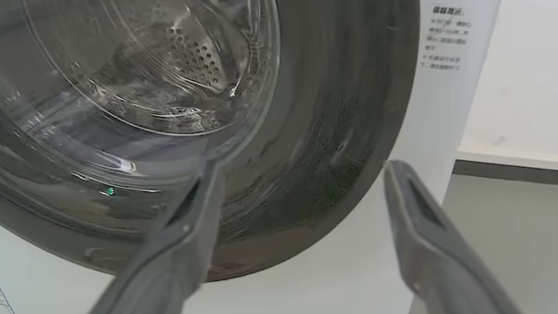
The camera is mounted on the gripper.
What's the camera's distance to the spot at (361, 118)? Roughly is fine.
About 0.29 m.
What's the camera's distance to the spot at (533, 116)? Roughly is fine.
About 0.79 m.
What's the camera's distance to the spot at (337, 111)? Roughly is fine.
About 0.30 m.
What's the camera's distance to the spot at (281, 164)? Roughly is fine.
About 0.34 m.
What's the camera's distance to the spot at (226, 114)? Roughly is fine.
About 0.40 m.
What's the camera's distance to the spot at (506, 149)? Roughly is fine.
About 0.84 m.
